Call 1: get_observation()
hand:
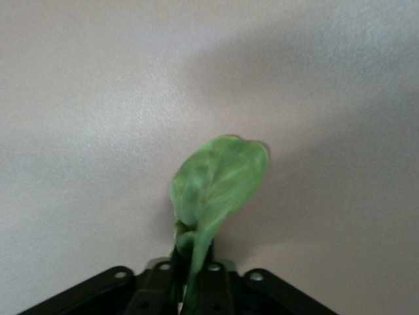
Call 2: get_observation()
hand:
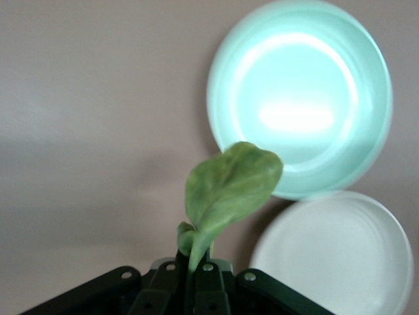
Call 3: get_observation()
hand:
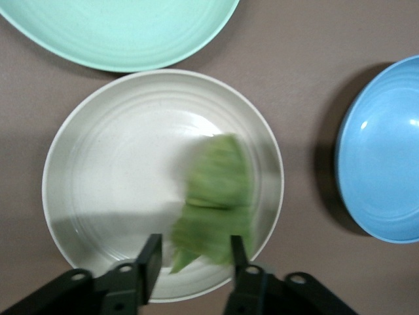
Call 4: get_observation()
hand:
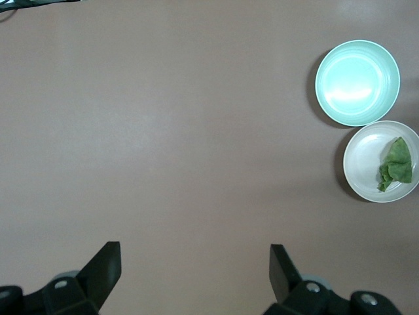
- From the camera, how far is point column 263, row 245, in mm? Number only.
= 648
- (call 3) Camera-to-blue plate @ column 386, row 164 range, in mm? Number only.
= 274
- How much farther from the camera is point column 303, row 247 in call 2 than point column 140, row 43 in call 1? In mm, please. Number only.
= 152
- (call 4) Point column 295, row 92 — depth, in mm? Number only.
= 617
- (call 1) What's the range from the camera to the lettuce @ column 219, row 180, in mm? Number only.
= 144
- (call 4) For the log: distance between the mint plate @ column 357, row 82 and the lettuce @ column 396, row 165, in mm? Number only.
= 219
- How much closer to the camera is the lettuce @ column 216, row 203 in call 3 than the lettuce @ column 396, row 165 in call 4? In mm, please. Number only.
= 386
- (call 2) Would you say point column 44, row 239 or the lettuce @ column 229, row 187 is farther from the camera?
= point column 44, row 239
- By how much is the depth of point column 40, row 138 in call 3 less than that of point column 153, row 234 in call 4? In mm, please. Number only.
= 445
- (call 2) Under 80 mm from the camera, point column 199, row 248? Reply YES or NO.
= NO.
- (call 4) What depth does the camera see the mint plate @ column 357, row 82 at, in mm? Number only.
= 608
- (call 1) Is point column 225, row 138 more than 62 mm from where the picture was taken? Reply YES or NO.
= YES.
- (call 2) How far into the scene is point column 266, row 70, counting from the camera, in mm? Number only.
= 270
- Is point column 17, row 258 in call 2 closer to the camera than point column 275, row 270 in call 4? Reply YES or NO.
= NO.
